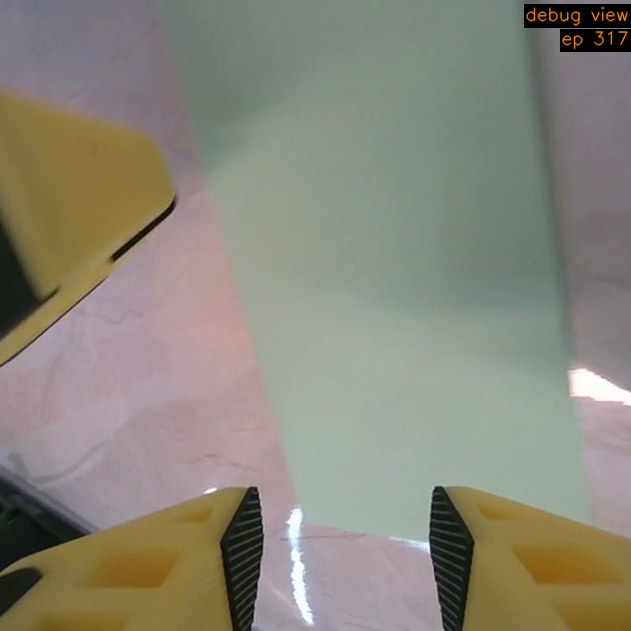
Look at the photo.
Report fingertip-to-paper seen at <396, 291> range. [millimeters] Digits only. 62
